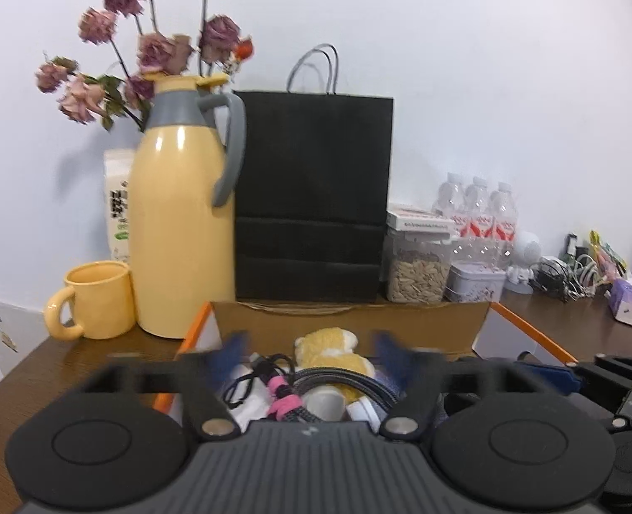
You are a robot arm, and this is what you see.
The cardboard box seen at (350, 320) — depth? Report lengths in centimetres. 31.5cm.
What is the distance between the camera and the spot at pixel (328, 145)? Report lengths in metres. 0.446m.
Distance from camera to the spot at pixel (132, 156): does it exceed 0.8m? No.
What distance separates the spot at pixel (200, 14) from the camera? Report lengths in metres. 0.452m.
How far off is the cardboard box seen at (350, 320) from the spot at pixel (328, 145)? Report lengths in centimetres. 26.6cm.
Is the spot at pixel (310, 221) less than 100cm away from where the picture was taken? Yes.
